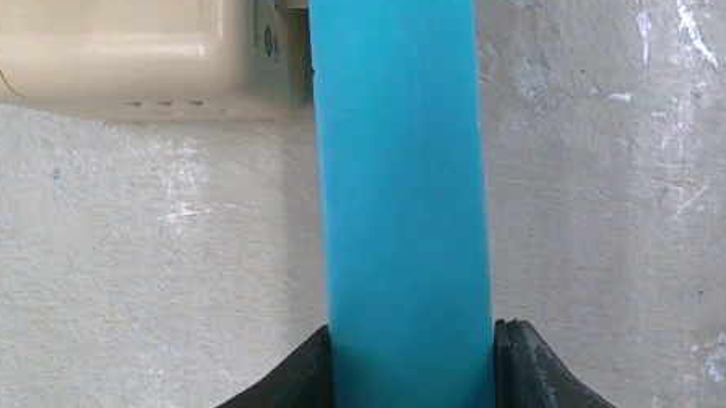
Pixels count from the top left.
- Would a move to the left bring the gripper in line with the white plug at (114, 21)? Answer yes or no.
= yes
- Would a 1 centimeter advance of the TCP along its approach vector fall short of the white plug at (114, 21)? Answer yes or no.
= yes
